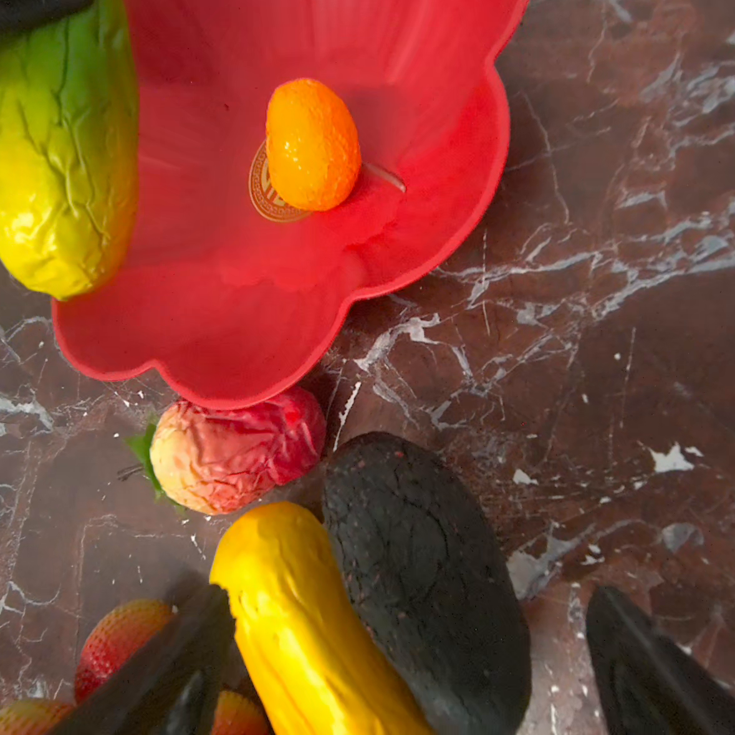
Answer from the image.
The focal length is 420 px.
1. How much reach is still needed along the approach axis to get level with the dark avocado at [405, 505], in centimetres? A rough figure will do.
3 cm more.
